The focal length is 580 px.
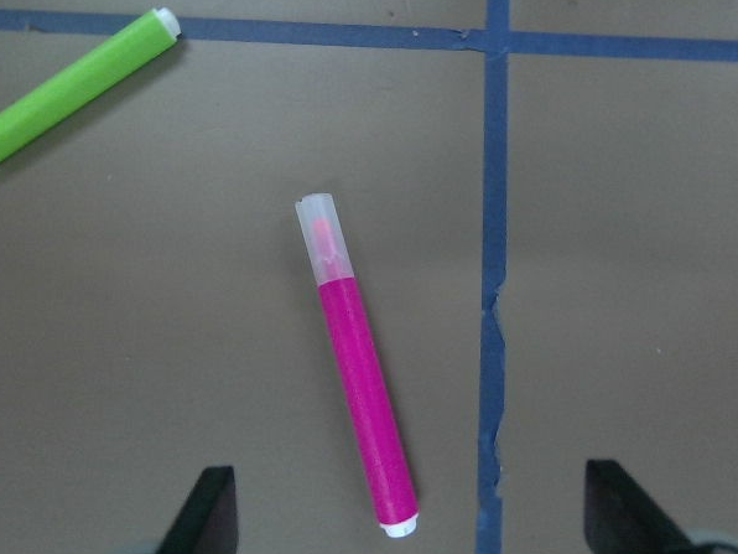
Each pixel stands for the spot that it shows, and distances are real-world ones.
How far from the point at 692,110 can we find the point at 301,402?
0.205 m

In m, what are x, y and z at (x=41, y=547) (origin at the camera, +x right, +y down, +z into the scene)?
(-0.128, 0.105, 0.223)

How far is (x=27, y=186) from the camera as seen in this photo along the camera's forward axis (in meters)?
0.241

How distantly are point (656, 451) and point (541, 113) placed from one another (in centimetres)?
14.5

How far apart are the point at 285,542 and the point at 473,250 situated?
0.137 metres

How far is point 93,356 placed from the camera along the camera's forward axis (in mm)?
233

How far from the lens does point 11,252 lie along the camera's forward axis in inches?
9.35

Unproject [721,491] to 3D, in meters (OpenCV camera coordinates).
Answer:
(0.138, 0.084, 0.226)

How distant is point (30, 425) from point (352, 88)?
0.191 metres

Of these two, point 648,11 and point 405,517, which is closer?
point 405,517

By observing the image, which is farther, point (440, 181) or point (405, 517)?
point (440, 181)

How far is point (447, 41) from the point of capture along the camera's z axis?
249mm

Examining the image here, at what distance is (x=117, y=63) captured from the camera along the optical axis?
0.235 metres

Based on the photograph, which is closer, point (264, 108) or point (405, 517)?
point (405, 517)

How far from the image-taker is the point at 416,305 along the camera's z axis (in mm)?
235

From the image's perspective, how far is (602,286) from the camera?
9.29 inches

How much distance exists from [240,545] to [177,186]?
0.480ft

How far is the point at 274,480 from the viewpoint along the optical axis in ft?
0.744

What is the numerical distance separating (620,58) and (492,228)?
0.094 m

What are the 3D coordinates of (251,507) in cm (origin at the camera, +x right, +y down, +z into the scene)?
(-4.6, 9.0, 22.6)

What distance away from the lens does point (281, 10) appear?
0.821 ft
